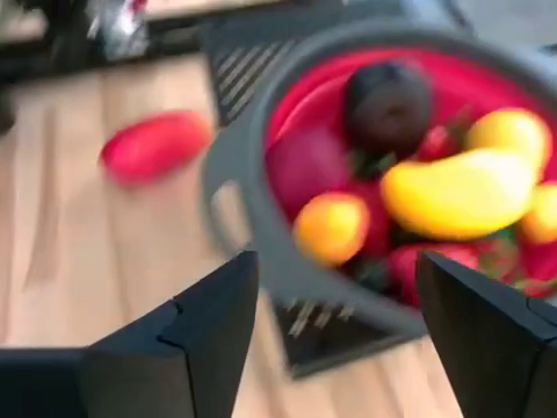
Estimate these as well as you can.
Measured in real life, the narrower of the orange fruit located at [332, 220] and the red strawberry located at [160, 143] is the orange fruit.
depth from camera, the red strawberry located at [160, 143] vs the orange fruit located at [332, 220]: farther
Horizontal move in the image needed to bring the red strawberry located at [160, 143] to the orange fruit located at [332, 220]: right.
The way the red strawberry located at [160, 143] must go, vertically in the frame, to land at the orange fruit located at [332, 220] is down.
